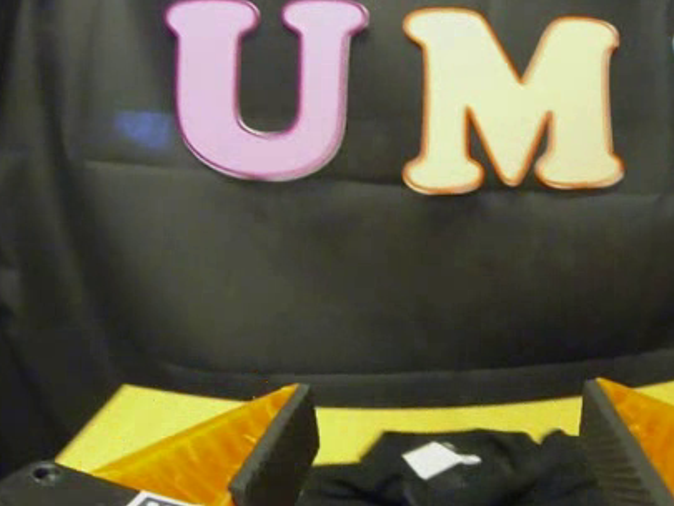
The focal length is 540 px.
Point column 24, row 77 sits 73.0 cm from the camera.
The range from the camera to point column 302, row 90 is 71.3 cm.
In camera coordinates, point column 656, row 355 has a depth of 78.2 cm.
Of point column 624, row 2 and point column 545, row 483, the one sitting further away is point column 624, row 2.
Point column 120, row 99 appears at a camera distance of 73.6 cm.
